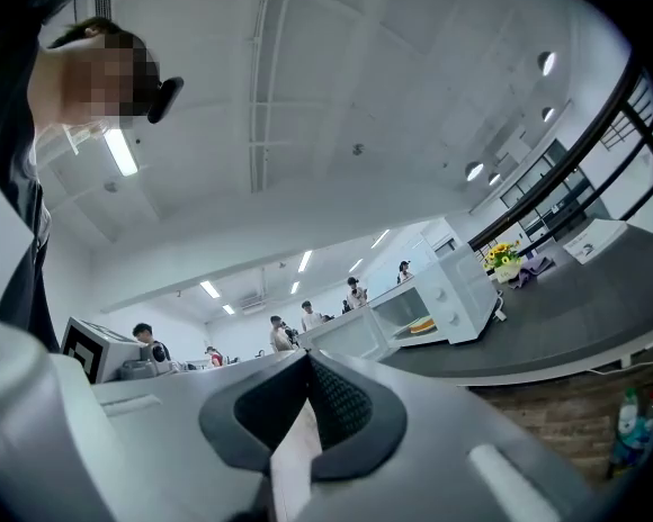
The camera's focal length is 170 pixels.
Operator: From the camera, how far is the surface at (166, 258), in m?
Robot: 1.751 metres
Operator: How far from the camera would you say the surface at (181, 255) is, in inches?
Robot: 72.6 inches
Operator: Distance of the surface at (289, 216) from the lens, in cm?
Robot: 260.3 centimetres
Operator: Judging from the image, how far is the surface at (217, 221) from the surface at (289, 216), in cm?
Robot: 110.1 centimetres
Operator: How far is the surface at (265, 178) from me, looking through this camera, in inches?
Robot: 97.4 inches
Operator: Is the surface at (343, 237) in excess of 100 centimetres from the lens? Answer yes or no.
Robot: Yes
